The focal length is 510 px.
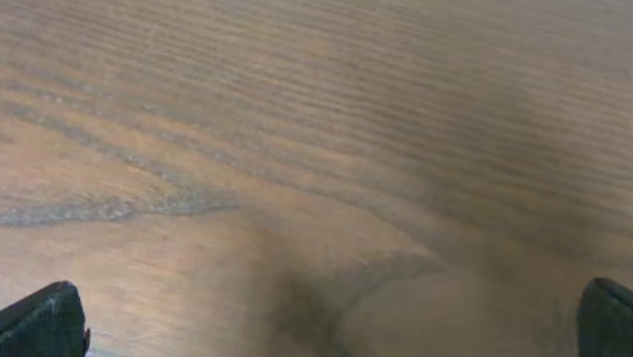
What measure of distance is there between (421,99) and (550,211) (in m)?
0.07

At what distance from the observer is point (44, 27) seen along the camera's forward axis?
0.21m

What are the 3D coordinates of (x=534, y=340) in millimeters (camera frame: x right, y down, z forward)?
(79, 58, 187)

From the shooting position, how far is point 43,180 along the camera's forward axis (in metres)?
0.19

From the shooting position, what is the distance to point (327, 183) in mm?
201

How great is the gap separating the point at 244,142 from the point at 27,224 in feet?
0.27

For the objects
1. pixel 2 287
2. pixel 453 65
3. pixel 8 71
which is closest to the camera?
pixel 2 287

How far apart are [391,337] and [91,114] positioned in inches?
5.55

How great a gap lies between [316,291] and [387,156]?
2.43 inches

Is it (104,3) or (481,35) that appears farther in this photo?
(481,35)

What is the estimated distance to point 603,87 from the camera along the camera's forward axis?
0.781 ft

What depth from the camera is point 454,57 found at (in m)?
0.23

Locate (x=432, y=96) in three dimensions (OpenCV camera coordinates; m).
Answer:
(0.051, -0.036, 0.223)

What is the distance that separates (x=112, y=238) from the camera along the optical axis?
0.18 metres

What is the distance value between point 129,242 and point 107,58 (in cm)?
8.0

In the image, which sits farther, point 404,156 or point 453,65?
point 453,65

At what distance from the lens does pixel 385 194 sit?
0.20m

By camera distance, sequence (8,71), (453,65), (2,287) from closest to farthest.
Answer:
1. (2,287)
2. (8,71)
3. (453,65)

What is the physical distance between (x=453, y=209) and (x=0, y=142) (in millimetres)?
174

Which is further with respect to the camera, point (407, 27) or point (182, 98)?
point (407, 27)

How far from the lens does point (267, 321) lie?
7.03 inches

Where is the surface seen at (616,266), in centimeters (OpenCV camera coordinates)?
(11.9, 3.5, 20.2)

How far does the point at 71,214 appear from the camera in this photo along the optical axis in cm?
18.4
